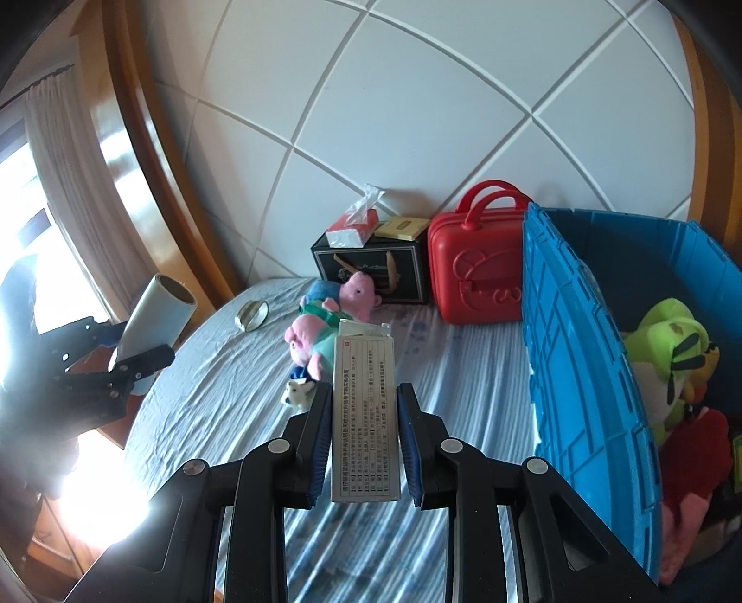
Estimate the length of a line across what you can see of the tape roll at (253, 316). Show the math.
Real size ≈ 11.4 cm
Edges: (239, 329), (265, 300)
Size in pixels = sqrt((265 - 239)^2 + (329 - 300)^2) = 39 px
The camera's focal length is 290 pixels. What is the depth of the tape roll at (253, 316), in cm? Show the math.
Distance = focal length * real size / size in pixels = 290 * 11.4 / 39 = 84.8 cm
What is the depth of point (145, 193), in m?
0.751
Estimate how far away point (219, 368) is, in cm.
72.4
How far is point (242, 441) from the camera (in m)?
0.530
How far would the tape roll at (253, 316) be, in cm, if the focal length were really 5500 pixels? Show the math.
Distance = focal length * real size / size in pixels = 5500 * 11.4 / 39 = 1607.7 cm
